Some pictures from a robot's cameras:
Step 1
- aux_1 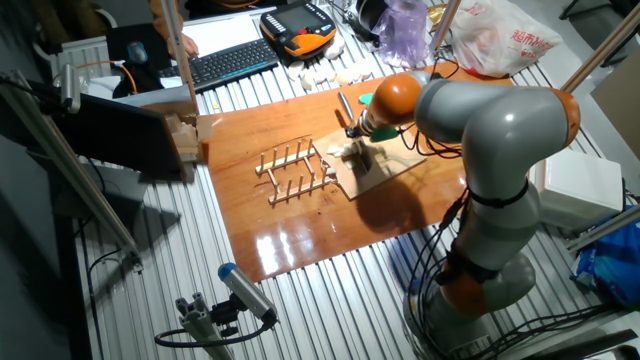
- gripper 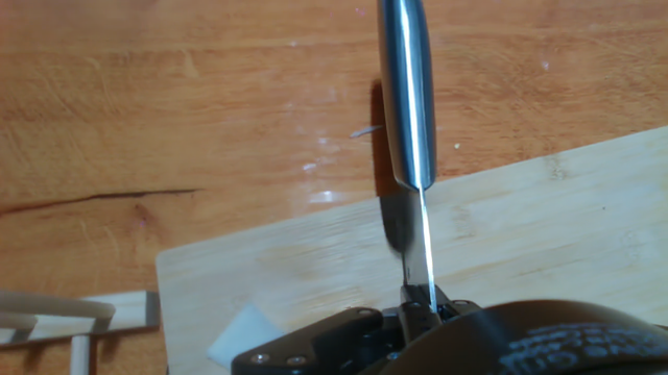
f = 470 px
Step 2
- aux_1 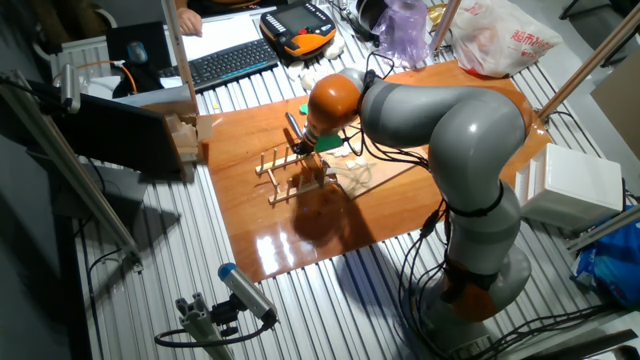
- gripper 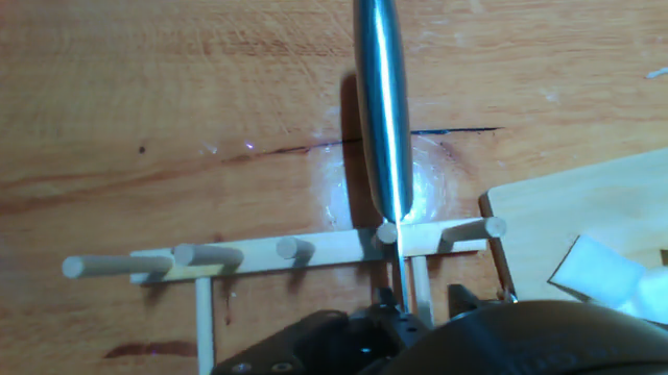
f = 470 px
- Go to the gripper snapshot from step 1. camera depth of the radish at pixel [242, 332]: 252 millimeters
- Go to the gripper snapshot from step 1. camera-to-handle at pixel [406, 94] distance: 186 millimeters
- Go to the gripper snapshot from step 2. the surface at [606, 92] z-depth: 336 millimeters
